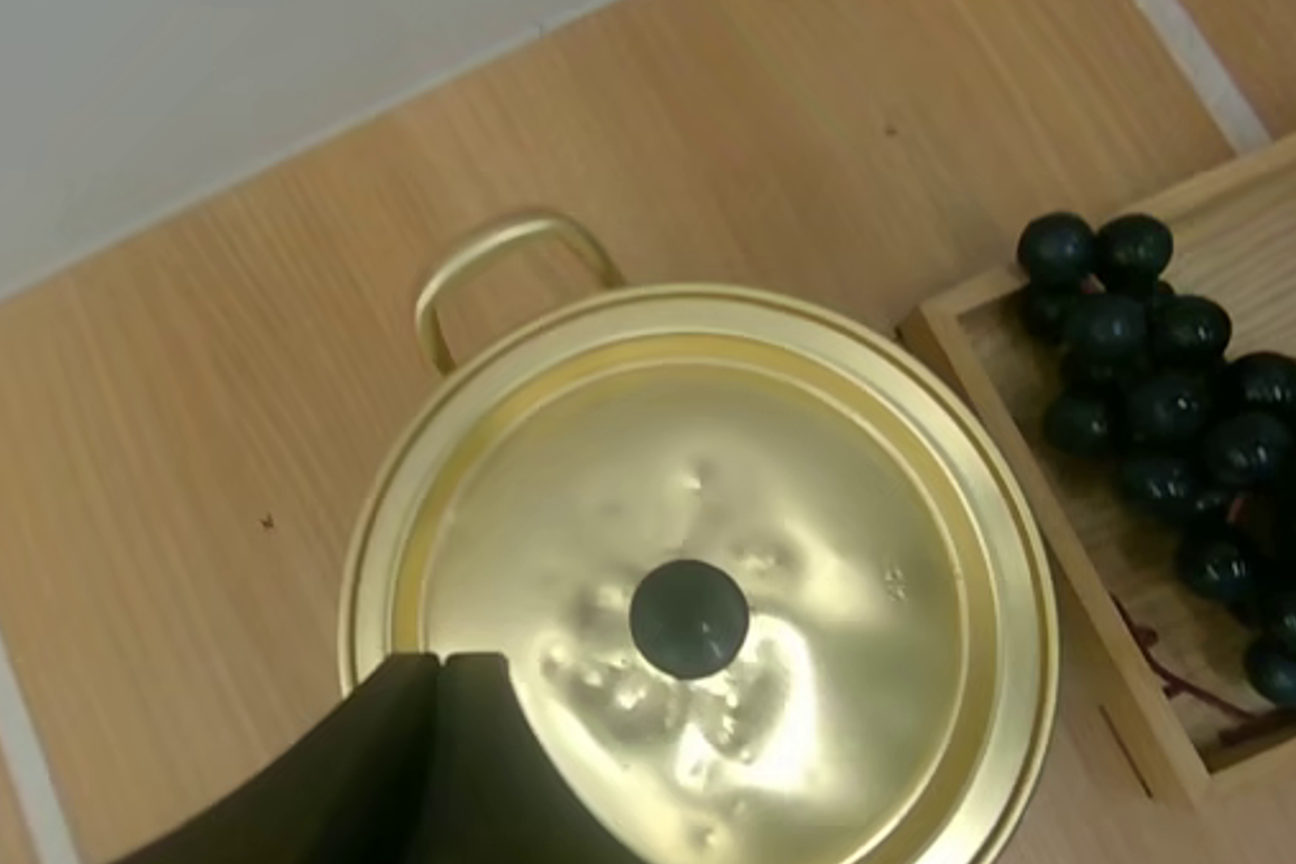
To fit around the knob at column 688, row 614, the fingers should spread 0.026 m.
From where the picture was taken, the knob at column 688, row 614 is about 0.215 m away.
